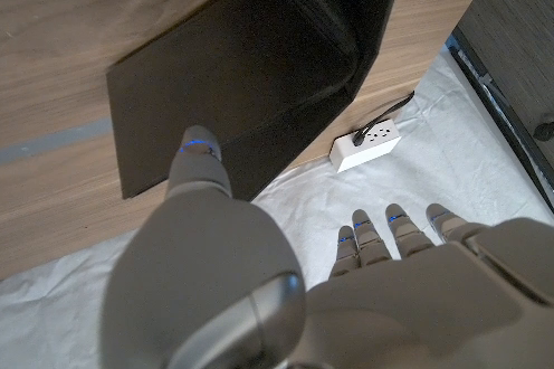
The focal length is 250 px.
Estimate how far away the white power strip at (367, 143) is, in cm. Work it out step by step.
Actual span ≈ 15.2 cm
Opposite edges: (330, 158), (398, 132)
Apparent span = √((398 − 330)² + (158 − 132)²) = 73 px
Distance = focal length × actual span ÷ apparent span = 250 × 15.2 ÷ 73 = 52.1 cm
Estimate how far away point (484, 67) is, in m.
1.529
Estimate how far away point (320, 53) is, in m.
0.161
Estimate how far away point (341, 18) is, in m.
0.121
